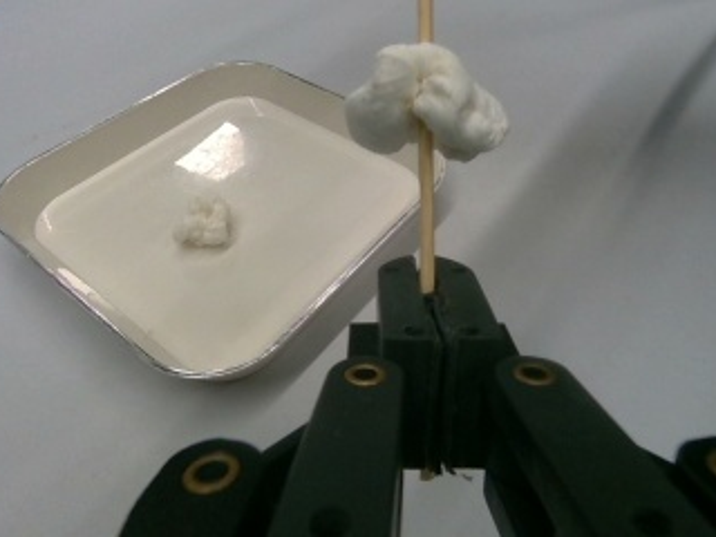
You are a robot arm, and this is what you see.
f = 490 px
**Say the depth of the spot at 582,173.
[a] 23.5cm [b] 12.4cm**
a

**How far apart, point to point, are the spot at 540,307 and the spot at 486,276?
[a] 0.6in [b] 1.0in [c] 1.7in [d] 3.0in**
b

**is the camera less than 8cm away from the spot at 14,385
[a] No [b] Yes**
a

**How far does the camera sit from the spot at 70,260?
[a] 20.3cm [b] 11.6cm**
a

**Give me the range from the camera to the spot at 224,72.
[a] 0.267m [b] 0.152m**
a

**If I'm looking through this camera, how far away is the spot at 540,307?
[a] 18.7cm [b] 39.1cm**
a

